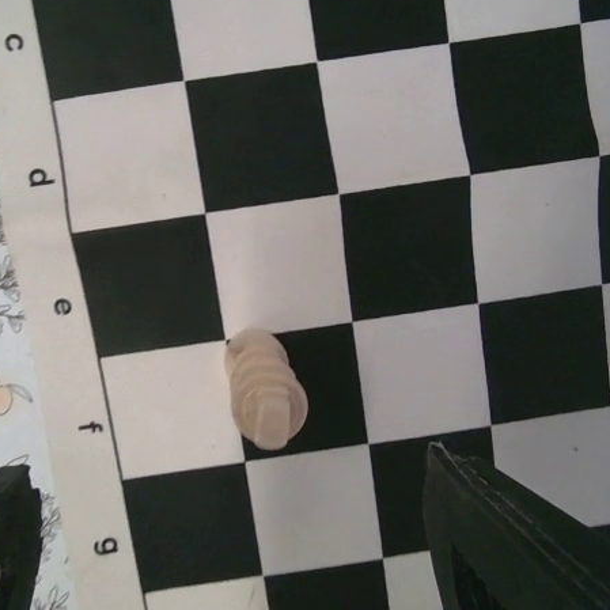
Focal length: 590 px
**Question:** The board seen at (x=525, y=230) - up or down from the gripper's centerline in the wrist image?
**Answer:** Up

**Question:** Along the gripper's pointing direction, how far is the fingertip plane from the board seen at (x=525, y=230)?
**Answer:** About 3.5 in

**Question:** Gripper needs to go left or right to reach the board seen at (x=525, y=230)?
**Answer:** Right

